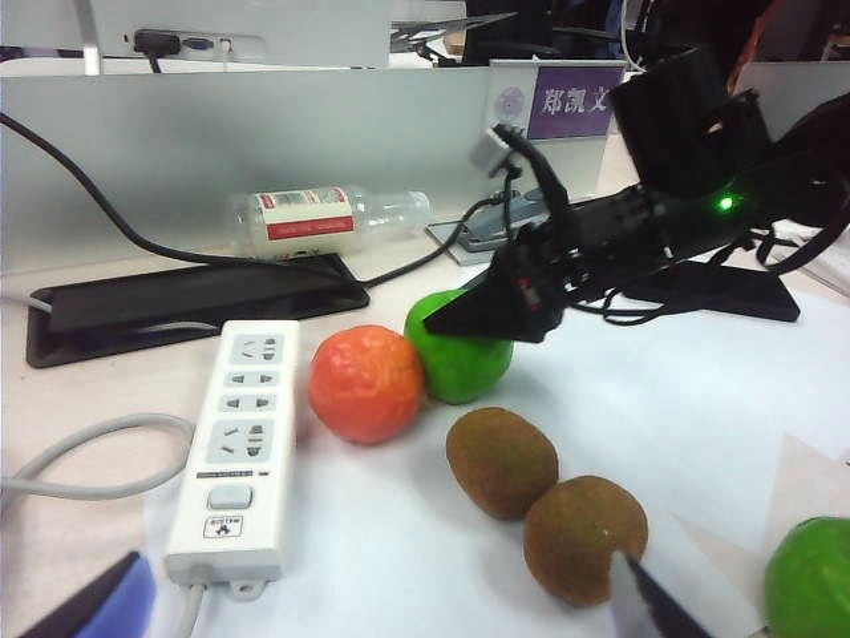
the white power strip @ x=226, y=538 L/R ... left
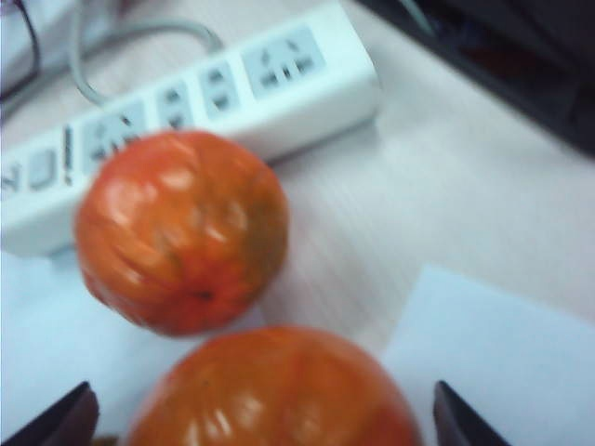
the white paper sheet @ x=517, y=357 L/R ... right
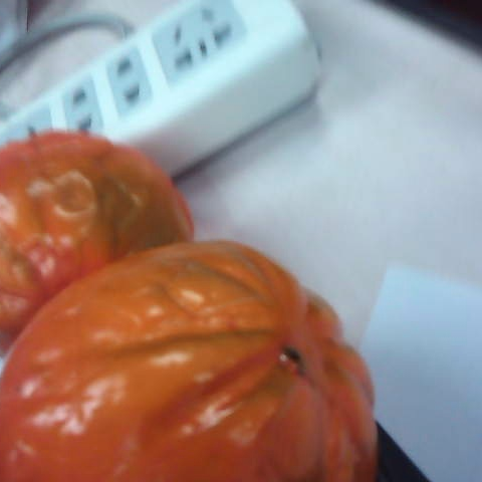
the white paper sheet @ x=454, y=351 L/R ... right
